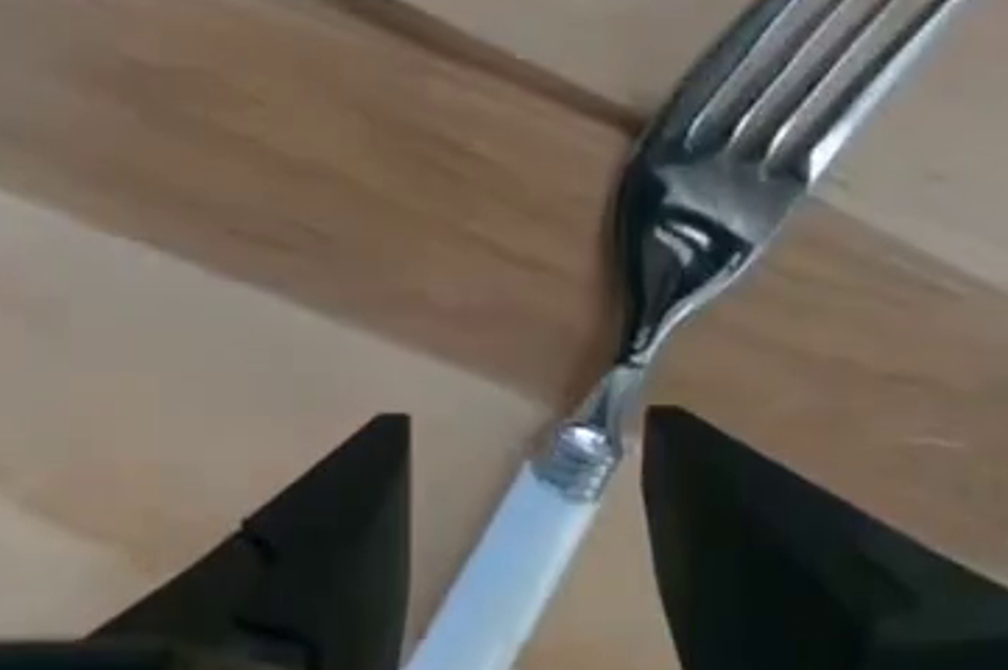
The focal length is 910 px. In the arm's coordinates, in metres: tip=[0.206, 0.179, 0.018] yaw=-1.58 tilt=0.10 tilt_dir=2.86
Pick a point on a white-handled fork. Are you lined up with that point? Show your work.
White-handled fork: pixel (707, 280)
Where the gripper would land: (521, 345)
Offset right in the picture ~ 0.026 m
Offset up in the picture ~ 0.011 m
Picture right, in the arm's axes = (cos(yaw), sin(yaw)) = (cos(-1.58), sin(-1.58)) = (-0.009, -1.000)
Picture up, in the arm's axes = (-sin(yaw), cos(yaw)) = (1.000, -0.009)
Move = offset right * picture right + offset up * picture up = 0.026 * (-0.009, -1.000) + 0.011 * (1.000, -0.009) = (0.011, -0.026) m
Target = tip + move = (0.206, 0.179) + (0.011, -0.026) = (0.217, 0.153) m
Distance to move = sqrt(0.011**2 + (-0.026)**2) = 0.028 m
Lined up (within 0.02 m)? 0.028 >= 0.02, so no
